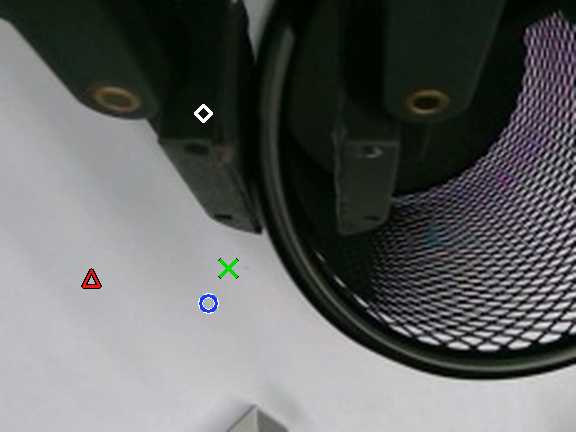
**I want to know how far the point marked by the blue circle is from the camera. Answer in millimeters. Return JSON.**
{"value_mm": 199}

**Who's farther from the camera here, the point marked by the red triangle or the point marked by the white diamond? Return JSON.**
{"value": "point marked by the red triangle"}

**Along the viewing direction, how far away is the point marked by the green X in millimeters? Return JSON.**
{"value_mm": 195}

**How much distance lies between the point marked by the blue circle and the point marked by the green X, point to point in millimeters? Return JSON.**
{"value_mm": 16}

